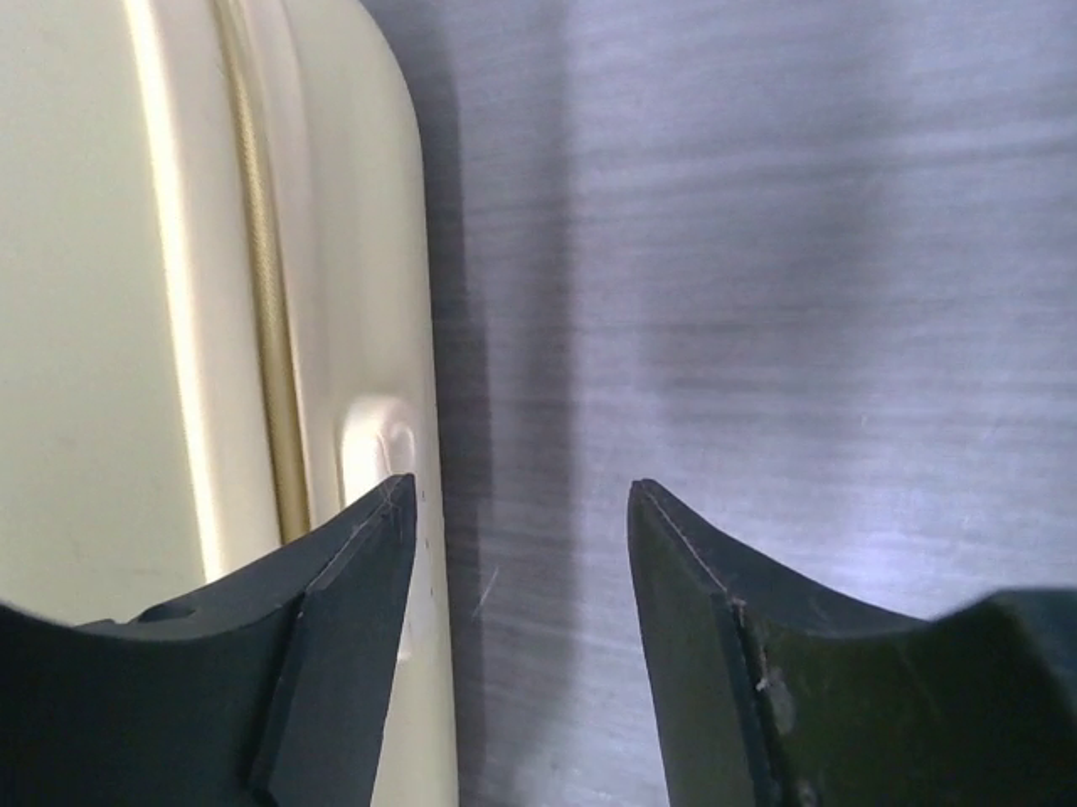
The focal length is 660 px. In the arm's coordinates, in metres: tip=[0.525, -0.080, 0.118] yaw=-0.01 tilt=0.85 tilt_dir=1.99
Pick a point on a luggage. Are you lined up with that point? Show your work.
Luggage: at (169, 284)
Where the gripper would land if lowered vertically: (642, 429)
Offset right in the picture ≈ -0.067 m
Offset up in the picture ≈ 0.046 m
Picture right, in the arm's axes = (cos(yaw), sin(yaw)) = (cos(-0.01), sin(-0.01)) = (1.000, -0.010)
Picture up, in the arm's axes = (-sin(yaw), cos(yaw)) = (0.010, 1.000)
Move = offset right × picture right + offset up × picture up = -0.067 × (1.000, -0.010) + 0.046 × (0.010, 1.000) = (-0.067, 0.047) m
Target = tip + move = (0.525, -0.080) + (-0.067, 0.047) = (0.458, -0.033) m
Length of the move = √((-0.067)² + 0.047²) = 0.082 m
Lined up (within 0.02 m)? 0.082 ≥ 0.02, so no
